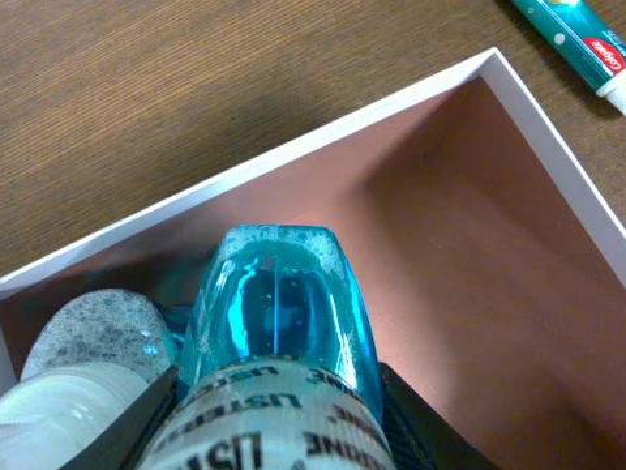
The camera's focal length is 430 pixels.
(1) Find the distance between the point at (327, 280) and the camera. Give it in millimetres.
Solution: 73 millimetres.
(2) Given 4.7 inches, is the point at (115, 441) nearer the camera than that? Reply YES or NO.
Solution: YES.
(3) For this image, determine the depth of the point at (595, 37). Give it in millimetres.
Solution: 228 millimetres.
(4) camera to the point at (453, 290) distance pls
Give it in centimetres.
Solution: 22.0 centimetres.
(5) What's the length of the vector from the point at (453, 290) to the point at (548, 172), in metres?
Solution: 0.089 metres.
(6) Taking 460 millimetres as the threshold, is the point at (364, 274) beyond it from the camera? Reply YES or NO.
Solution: NO.
